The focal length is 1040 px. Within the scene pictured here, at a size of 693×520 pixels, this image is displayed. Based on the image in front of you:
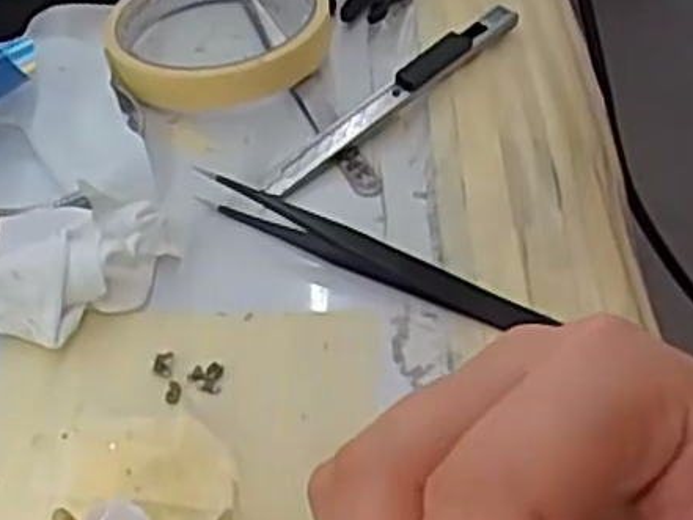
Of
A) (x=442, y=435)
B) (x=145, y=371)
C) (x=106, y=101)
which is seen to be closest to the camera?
(x=442, y=435)

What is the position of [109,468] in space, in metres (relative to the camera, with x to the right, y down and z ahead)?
(-0.055, 0.048, 0.240)

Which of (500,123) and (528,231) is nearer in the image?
(528,231)

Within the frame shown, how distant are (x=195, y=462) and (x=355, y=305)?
10.2 cm

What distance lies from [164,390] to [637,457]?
150 millimetres

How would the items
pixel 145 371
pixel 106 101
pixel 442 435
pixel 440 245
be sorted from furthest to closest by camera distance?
pixel 106 101
pixel 440 245
pixel 145 371
pixel 442 435

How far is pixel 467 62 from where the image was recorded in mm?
392

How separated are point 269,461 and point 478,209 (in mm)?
113

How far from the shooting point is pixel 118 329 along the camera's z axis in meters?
0.309

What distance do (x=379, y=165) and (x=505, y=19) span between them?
0.086 metres

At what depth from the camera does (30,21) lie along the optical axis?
0.406m

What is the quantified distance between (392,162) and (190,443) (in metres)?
0.151

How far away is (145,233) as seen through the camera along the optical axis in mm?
319

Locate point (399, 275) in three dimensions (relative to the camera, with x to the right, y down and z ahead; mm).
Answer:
(16, 5, 321)

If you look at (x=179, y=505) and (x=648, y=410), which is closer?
(x=648, y=410)

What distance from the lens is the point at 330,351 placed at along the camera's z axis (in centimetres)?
30.9

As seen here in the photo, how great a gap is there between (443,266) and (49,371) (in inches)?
4.89

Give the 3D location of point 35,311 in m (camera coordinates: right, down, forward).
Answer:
(-0.091, 0.016, 0.299)

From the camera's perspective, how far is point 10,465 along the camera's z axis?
0.277 meters

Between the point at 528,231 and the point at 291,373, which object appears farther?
the point at 528,231

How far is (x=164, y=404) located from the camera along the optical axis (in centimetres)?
29.3

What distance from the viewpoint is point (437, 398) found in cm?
19.3

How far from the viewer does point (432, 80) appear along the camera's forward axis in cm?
38.4
